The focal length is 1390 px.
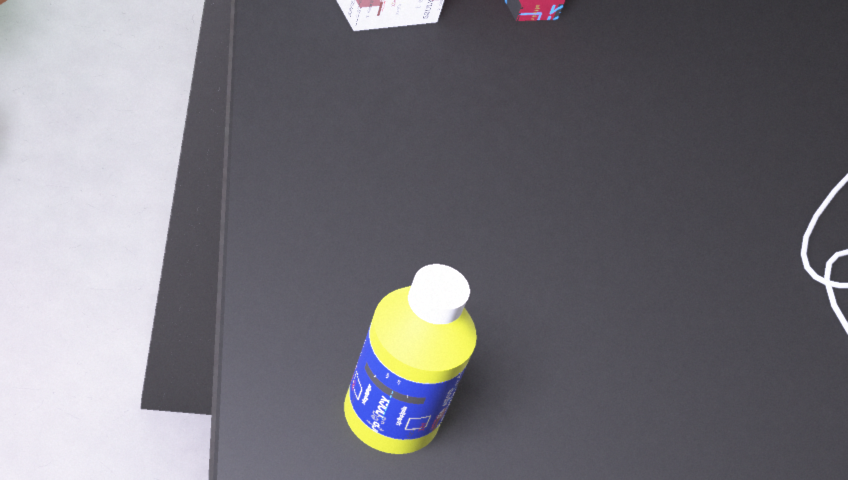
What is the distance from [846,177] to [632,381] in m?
0.295

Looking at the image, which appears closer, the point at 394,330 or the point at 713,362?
the point at 394,330

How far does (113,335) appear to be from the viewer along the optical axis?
71.03 inches

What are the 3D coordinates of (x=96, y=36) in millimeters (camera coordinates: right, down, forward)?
(-511, -317, 2167)

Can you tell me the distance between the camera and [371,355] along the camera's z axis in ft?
2.477

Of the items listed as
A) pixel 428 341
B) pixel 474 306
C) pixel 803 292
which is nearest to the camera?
pixel 428 341

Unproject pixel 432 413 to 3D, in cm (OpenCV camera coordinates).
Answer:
(0.5, 9.7, 77.3)

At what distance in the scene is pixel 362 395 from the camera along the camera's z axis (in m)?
0.777

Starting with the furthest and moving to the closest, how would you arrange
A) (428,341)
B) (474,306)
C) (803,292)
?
1. (803,292)
2. (474,306)
3. (428,341)

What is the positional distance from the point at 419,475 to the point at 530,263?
0.627 feet

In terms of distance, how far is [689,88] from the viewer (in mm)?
1087

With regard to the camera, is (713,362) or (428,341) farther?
(713,362)

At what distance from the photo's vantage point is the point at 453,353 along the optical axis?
74.0 cm

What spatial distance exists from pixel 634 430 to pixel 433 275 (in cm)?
19.6

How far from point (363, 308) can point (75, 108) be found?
4.288ft

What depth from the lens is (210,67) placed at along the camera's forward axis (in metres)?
1.324

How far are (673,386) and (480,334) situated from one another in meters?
0.128

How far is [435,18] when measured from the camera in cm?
106.1

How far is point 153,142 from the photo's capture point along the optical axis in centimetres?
204.7

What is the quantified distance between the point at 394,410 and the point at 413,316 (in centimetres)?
6.4

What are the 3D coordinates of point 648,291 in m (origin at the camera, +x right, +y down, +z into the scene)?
(0.150, 0.034, 0.930)

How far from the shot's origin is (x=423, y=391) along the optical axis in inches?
29.57

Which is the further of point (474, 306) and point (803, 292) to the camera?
point (803, 292)
